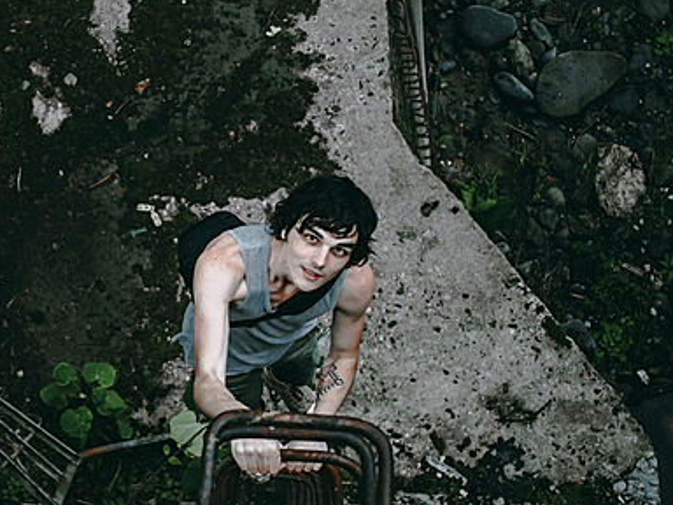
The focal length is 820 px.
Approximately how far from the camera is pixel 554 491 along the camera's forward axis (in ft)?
10.1

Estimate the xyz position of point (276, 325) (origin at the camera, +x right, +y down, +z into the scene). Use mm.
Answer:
(-186, 211, 2364)

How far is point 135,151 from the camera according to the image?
9.64 ft

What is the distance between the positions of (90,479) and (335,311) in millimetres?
1161

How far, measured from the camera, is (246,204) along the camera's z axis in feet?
9.69

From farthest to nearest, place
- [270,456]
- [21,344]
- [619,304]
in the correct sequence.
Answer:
[619,304] → [21,344] → [270,456]

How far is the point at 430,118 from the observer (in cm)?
366

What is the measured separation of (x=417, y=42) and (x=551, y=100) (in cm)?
64

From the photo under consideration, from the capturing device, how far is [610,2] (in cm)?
391

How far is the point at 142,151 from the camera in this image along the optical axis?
294 cm

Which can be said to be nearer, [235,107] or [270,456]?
[270,456]

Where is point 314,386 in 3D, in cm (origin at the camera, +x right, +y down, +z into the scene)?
(-9, 46, 286)

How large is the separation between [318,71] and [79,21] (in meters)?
0.92

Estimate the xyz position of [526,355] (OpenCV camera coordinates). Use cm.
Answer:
(64, 37, 311)

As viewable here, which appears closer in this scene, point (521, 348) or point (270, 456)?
point (270, 456)

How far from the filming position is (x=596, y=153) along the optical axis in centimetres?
377

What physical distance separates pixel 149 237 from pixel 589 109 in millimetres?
2026

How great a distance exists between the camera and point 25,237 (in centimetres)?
282

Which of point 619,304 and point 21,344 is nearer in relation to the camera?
point 21,344

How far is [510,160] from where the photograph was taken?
373cm

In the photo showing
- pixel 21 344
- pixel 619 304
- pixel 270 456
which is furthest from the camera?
pixel 619 304

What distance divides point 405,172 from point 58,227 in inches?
50.5

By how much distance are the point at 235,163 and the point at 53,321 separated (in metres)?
0.88
